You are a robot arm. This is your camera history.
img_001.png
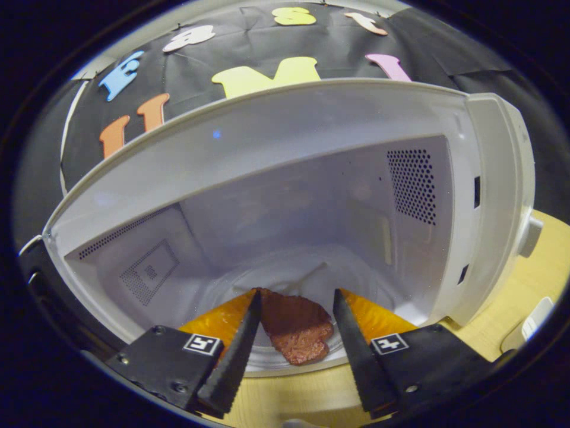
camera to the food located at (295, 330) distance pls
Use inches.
6.3 inches
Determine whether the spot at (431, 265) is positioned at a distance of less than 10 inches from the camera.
yes
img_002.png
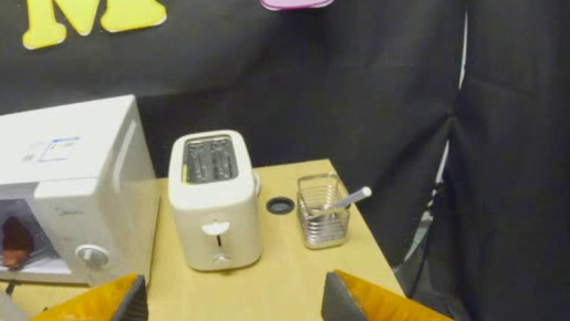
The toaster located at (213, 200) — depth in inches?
19.2 inches
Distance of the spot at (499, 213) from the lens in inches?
34.7 inches
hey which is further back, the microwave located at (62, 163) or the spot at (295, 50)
the spot at (295, 50)
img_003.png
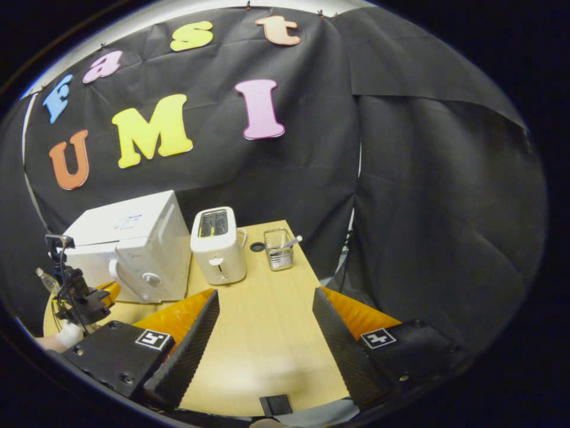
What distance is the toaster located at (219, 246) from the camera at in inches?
17.9 inches
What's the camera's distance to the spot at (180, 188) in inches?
29.1 inches
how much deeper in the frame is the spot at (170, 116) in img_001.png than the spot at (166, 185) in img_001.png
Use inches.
15.2 inches
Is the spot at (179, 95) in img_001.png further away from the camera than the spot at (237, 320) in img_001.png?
yes
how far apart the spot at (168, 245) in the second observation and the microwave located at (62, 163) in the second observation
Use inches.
11.1 inches
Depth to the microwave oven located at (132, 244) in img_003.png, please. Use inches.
11.9 inches
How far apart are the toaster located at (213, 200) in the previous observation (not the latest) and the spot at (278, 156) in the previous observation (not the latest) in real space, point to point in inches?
19.0 inches
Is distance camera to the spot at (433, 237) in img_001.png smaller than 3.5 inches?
no
